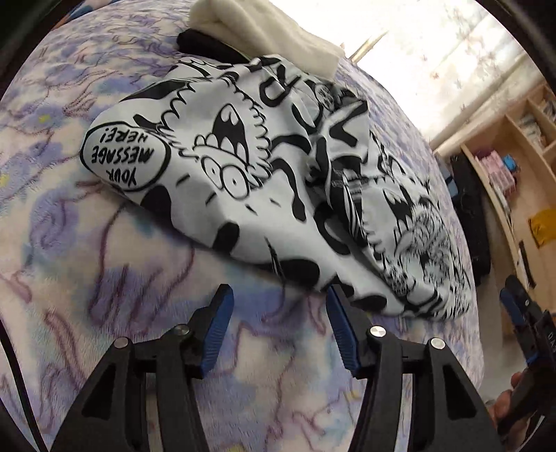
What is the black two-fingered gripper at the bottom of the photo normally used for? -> It is used for grasping and holding objects.
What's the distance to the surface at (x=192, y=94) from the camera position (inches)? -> 4.8
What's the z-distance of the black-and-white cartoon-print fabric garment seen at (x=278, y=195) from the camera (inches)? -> 5.8
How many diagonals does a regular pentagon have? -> A regular pentagon has five diagonals.
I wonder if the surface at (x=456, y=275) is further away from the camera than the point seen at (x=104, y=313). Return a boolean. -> true
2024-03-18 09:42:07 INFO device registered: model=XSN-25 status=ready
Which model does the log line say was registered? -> The registered model is XSN-25.
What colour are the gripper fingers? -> Black
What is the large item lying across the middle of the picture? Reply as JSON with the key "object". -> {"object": "patterned piece of fabric"}
